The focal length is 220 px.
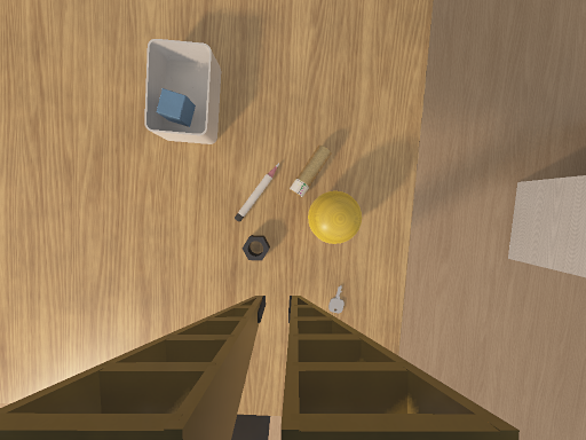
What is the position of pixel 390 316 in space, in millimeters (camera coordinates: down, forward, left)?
(142, 327, -144)

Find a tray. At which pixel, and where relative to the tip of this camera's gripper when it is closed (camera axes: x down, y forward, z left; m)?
(188, 79), offset (-0.229, 0.183, 0.132)

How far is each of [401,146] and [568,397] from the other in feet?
6.017

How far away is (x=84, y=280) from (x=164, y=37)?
353mm

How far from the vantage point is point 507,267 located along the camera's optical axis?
1104mm

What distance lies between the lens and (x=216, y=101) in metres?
0.294

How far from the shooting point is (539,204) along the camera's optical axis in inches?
38.28

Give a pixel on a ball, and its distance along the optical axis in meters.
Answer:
[334, 217], 0.250 meters

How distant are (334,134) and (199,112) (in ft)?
0.611

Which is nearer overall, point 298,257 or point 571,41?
point 298,257

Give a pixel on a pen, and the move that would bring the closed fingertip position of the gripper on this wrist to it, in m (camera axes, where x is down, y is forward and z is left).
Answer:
[255,195], offset (-0.075, 0.188, 0.043)

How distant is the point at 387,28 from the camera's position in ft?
0.986

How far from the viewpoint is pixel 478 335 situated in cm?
112.5

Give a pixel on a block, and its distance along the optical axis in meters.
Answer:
(175, 108), 0.272 meters

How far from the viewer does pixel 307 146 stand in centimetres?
30.9

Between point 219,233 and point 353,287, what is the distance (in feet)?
0.680

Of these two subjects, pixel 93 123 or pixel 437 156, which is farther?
pixel 437 156

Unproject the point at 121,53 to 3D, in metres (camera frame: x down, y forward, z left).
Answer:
(-0.223, 0.298, 0.229)

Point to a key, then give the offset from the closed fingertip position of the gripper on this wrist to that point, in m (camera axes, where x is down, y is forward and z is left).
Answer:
(337, 301), offset (0.077, 0.206, -0.071)

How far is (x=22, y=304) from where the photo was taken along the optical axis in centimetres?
31.9

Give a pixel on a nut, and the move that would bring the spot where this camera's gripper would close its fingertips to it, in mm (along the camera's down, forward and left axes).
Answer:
[253,254], offset (7, 192, 46)

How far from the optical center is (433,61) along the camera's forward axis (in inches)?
40.71

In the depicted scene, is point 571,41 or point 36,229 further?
point 571,41
